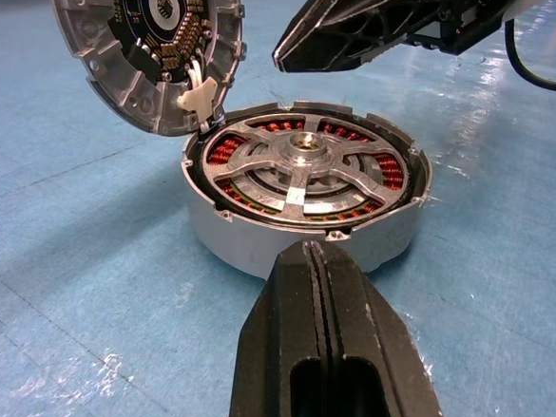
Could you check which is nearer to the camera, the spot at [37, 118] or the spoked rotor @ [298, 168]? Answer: spoked rotor @ [298, 168]
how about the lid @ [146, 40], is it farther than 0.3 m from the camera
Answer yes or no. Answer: No
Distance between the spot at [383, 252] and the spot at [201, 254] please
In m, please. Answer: 0.068
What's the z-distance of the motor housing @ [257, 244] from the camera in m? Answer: 0.117
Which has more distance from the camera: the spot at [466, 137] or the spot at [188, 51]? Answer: spot at [466, 137]
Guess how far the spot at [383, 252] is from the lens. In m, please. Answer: 0.129
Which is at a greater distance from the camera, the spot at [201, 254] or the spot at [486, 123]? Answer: spot at [486, 123]
